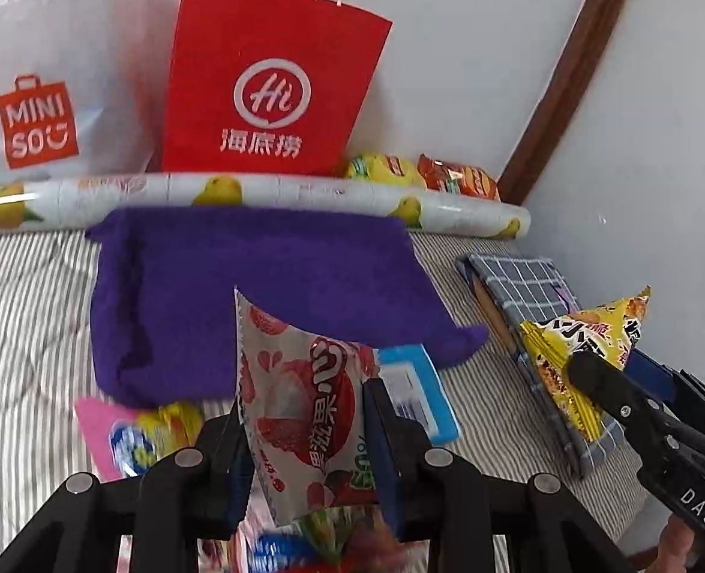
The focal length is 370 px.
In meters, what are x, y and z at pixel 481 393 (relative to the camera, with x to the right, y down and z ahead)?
(0.146, 0.117, 0.382)

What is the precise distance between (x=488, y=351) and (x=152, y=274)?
0.392 m

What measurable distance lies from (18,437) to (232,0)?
42.4 centimetres

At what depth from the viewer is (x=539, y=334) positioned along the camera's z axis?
0.529 ft

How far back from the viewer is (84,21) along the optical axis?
0.192 metres

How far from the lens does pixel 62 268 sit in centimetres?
28.9

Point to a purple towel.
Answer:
(258, 298)

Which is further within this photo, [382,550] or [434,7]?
[434,7]

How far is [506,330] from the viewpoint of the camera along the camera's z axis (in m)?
0.450

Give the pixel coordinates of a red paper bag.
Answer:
[270,81]

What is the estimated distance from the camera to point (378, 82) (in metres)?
0.513

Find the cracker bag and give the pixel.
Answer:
(582, 352)

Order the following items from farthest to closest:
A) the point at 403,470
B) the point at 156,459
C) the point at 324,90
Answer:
the point at 324,90 > the point at 156,459 > the point at 403,470

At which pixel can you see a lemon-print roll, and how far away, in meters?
[234,196], 0.375 meters

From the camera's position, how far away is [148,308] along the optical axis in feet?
0.968

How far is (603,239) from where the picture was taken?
60.3cm

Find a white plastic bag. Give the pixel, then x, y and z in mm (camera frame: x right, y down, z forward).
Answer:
(42, 69), at (-272, -203, 200)

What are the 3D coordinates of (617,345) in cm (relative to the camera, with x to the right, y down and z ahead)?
(13.1, 2.7, 14.5)

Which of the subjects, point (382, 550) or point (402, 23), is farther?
point (402, 23)

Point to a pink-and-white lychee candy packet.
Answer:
[300,406]

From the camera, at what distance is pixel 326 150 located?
0.438 meters

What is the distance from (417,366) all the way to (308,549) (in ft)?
0.543

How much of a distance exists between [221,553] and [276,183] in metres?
0.360
